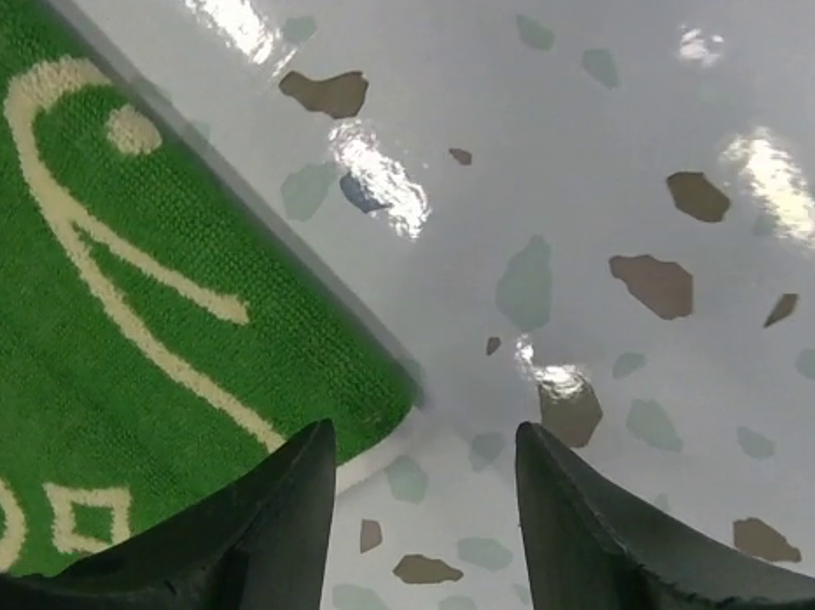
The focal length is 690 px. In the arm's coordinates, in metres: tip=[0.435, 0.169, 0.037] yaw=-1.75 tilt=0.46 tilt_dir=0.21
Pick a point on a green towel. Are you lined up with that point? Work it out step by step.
Green towel: pixel (88, 341)
Going straight down, the gripper lands at: (444, 379)
Offset right in the picture ≈ -0.094 m
Offset up in the picture ≈ 0.005 m
Picture right, in the arm's axes = (cos(yaw), sin(yaw)) = (cos(-1.75), sin(-1.75)) = (-0.178, -0.984)
Picture up, in the arm's axes = (-sin(yaw), cos(yaw)) = (0.984, -0.178)
Move = offset right · picture right + offset up · picture up = -0.094 · (-0.178, -0.984) + 0.005 · (0.984, -0.178) = (0.022, 0.092) m
Goal = tip + move = (0.435, 0.169) + (0.022, 0.092) = (0.457, 0.261) m
Distance to move = √(0.022² + 0.092²) = 0.095 m
Lined up (within 0.02 m)? 0.095 ≥ 0.02, so no
